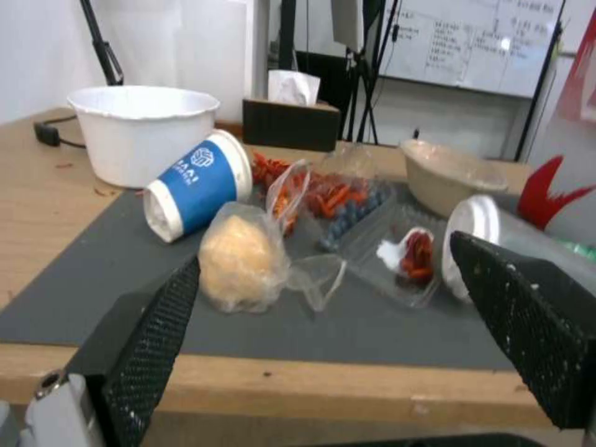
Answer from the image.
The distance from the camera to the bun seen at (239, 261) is 28.4 centimetres.
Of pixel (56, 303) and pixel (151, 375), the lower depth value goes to pixel (151, 375).
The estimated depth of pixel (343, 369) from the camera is 25.5 centimetres.
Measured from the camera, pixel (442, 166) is 59.4 centimetres away.
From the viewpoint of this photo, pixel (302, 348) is 26.7 centimetres away.
